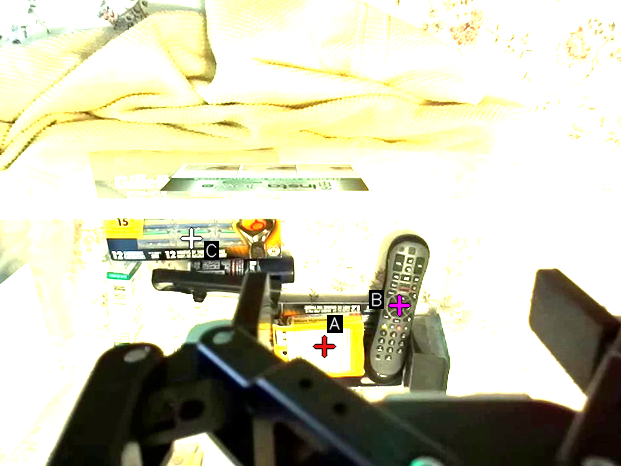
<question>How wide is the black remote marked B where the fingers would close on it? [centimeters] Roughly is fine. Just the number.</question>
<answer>4</answer>
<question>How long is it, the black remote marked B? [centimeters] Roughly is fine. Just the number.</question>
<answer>19</answer>
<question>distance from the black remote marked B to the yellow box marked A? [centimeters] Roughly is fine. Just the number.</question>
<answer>10</answer>
